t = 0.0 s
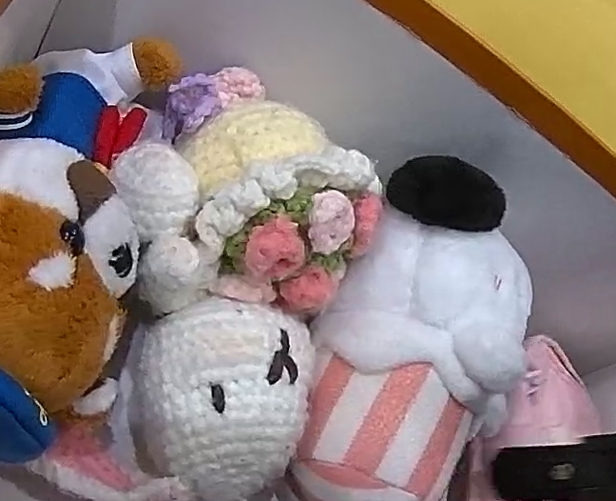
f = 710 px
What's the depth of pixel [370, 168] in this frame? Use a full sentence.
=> In this image, the depth of pixel [370, 168] is roughly 0.190 m.
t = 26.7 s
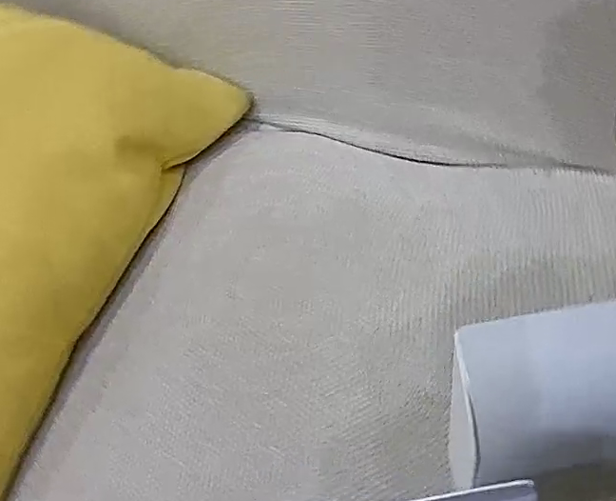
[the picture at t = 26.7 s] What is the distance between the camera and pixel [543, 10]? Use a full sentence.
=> Pixel [543, 10] is at a depth of 0.271 m.
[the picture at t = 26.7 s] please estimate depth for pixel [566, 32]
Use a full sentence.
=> Measured from the camera, pixel [566, 32] is 0.262 m away.
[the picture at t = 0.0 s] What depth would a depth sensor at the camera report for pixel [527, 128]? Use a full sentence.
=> Pixel [527, 128] has a depth from the camera of 0.209 m.
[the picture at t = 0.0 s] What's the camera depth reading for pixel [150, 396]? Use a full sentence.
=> The estimated depth of pixel [150, 396] from the camera is 0.170 m.
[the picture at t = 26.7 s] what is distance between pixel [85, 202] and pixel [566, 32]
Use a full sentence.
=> The 3D distance between pixel [85, 202] and pixel [566, 32] comes to 0.217 m.
